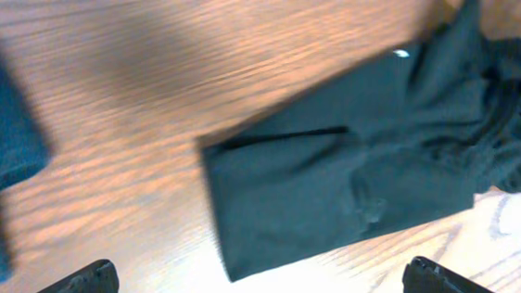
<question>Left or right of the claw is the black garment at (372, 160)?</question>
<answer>Right.</answer>
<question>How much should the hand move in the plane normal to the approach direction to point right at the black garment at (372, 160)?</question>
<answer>Right: 12.6 cm and down: 7.2 cm.</answer>
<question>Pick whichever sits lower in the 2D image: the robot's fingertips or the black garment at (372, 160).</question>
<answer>The robot's fingertips.</answer>
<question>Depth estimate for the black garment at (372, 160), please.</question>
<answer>34.3 cm.</answer>
